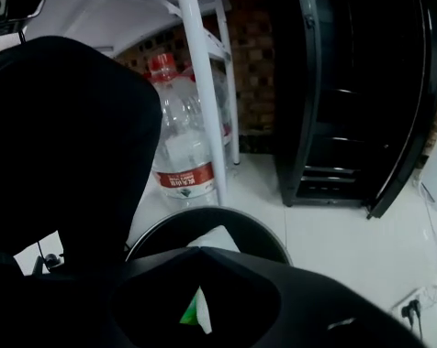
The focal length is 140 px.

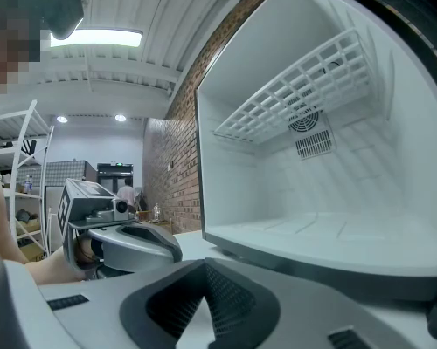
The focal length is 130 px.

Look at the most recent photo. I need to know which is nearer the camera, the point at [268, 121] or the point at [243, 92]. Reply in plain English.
Going with the point at [268, 121].
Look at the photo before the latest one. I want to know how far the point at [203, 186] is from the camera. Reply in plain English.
The point at [203, 186] sits about 14.1 inches away.
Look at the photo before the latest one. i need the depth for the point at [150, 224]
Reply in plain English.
The depth is 18.6 inches.
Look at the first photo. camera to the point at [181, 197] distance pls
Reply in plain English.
About 14.4 inches from the camera.
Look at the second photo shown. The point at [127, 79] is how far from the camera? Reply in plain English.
That's 64.3 inches.
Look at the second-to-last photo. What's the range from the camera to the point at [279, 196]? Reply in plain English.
That's 19.8 inches.
